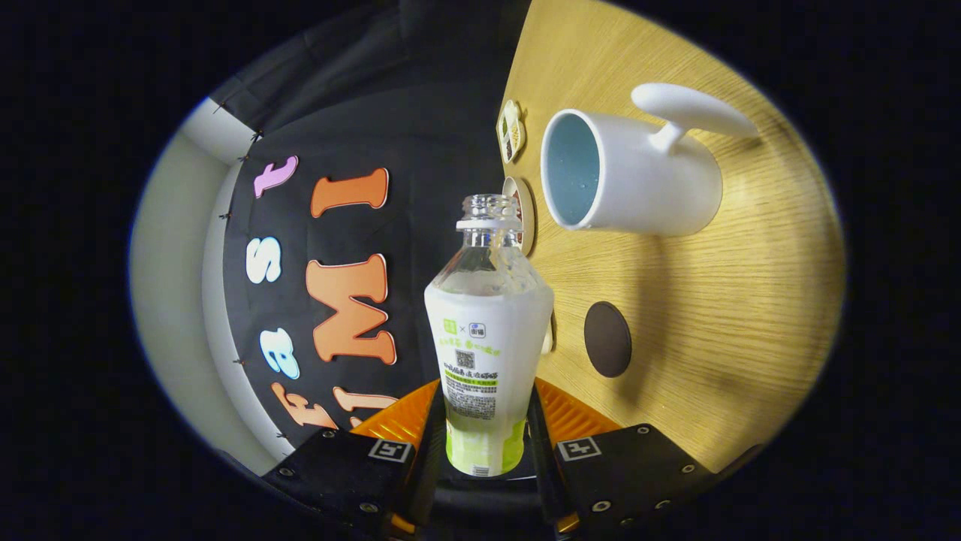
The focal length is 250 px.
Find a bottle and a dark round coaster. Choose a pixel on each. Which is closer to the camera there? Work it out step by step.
Bottle: at (487, 338), depth ≈ 9.3 cm
Dark round coaster: at (608, 339), depth ≈ 25.7 cm
Comparison: 9.3 < 25.7
Answer: bottle
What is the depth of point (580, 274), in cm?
32.6
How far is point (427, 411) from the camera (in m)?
0.104
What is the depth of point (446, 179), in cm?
69.8
